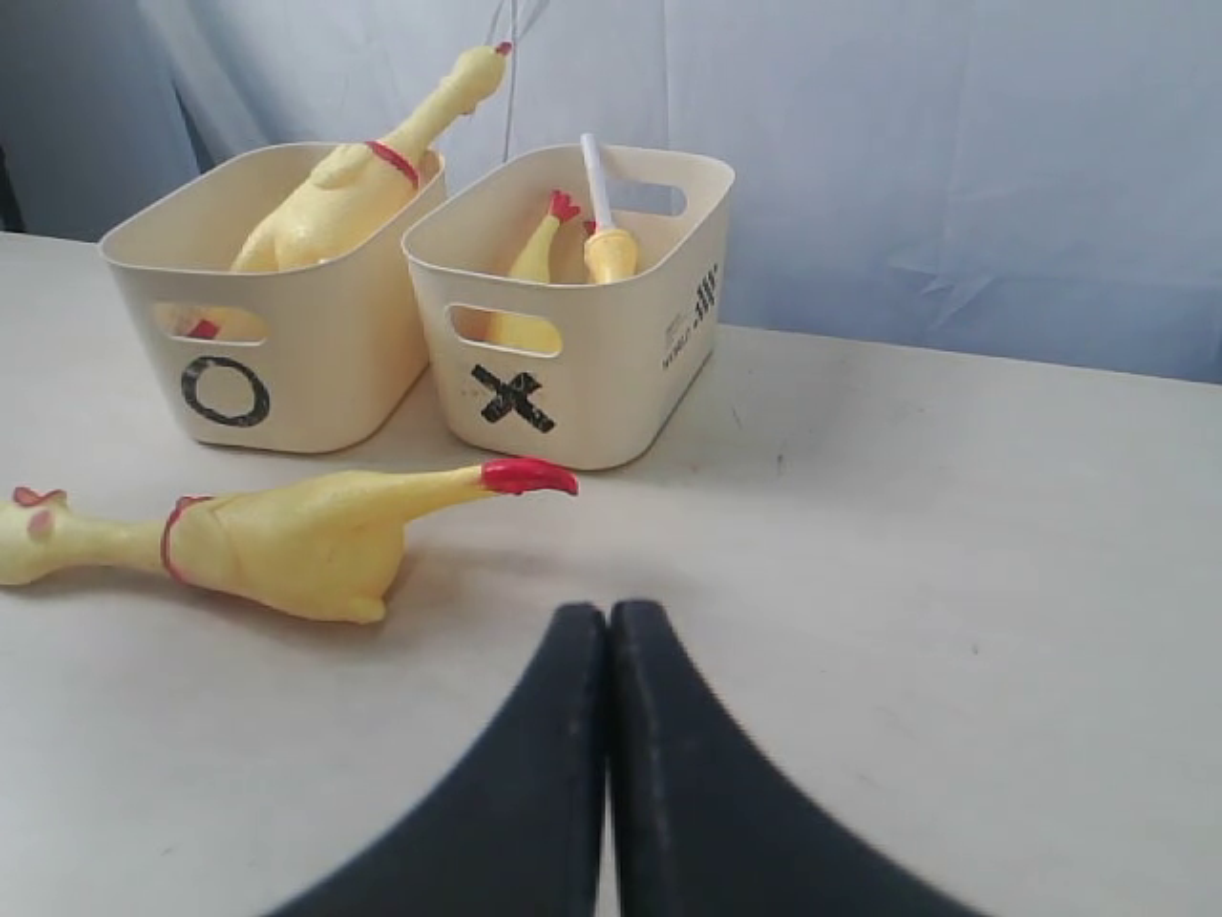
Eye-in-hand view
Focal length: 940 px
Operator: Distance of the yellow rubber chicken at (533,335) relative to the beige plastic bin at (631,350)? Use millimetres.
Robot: They're about 66 millimetres apart.
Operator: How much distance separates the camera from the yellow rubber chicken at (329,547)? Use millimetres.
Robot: Estimated at 490 millimetres.
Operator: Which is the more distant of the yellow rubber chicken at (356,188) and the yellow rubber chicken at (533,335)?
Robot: I'd go with the yellow rubber chicken at (356,188).
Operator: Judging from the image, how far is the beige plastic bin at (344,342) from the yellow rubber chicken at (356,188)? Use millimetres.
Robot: 140 millimetres or so.
